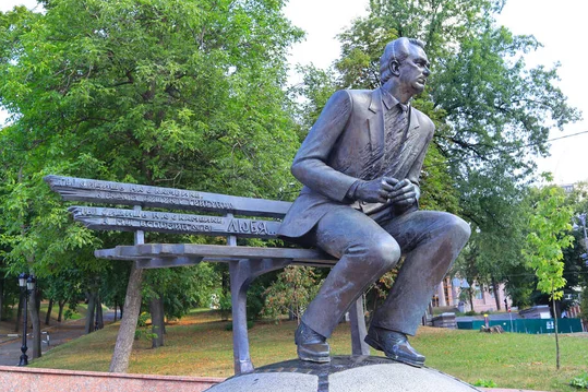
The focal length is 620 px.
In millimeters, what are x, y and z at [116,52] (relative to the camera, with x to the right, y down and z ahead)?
(-4138, -3326, 14547)

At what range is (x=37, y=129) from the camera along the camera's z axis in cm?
1504

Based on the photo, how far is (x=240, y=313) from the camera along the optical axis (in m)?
4.56

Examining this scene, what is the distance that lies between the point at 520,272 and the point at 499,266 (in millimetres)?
15035

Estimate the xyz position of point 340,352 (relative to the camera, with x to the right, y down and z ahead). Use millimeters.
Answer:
(1348, 4479, 17806)

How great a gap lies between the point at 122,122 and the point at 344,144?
11094 millimetres

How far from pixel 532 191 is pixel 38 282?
2310cm

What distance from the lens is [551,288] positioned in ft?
48.1

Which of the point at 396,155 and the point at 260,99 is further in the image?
the point at 260,99

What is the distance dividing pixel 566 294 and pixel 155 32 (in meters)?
42.5

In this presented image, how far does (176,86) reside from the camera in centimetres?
1485

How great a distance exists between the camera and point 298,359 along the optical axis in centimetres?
363

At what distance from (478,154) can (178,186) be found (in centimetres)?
1447

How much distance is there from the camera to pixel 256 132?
15022 mm

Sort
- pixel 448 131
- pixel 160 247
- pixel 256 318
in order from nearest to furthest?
pixel 160 247
pixel 448 131
pixel 256 318

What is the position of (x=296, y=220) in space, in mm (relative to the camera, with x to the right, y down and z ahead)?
(14, 156, 4039)

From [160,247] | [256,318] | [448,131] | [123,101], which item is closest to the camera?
[160,247]

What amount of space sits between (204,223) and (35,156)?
477 inches

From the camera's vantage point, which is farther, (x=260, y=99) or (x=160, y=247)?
(x=260, y=99)

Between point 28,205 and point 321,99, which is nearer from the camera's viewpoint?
point 28,205

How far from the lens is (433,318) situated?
35.3 m

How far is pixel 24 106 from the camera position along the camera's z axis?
1452 centimetres

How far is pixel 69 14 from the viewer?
48.7 ft
